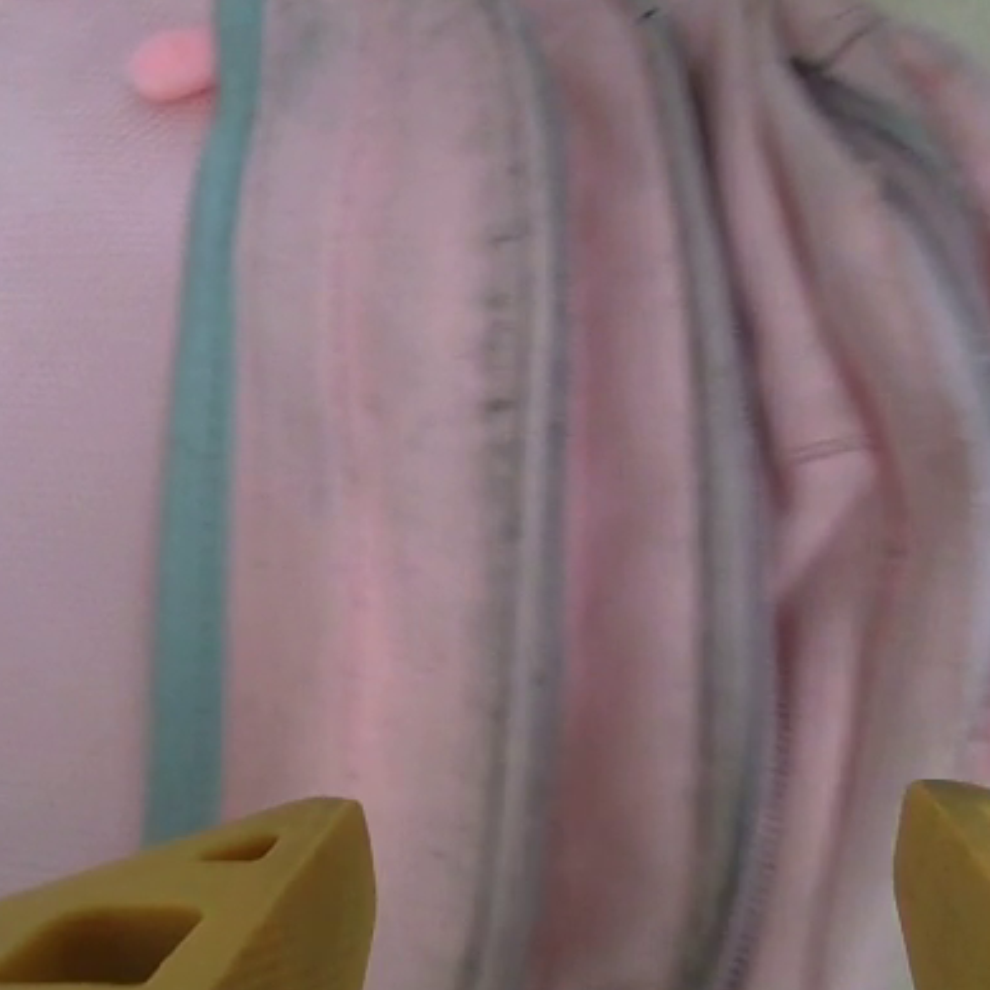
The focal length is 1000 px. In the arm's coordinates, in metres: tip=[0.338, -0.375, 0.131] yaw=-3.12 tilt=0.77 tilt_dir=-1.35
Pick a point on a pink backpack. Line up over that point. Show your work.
Pink backpack: at (206, 397)
Going straight down, the gripper lands at: (704, 820)
Gap right in the picture ≈ -0.074 m
Gap up in the picture ≈ 0.062 m
Picture right, in the arm's axes = (cos(yaw), sin(yaw)) = (cos(-3.12), sin(-3.12)) = (-1.000, -0.022)
Picture up, in the arm's axes = (-sin(yaw), cos(yaw)) = (0.022, -1.000)
Move = gap right × picture right + gap up × picture up = -0.074 × (-1.000, -0.022) + 0.062 × (0.022, -1.000) = (0.075, -0.060) m
New position = tip + move = (0.338, -0.375) + (0.075, -0.060) = (0.413, -0.435) m
Distance to move = √(0.075² + (-0.060)²) = 0.096 m
Lined up before moving (within 0.02 m)? 0.096 ≥ 0.02, so no
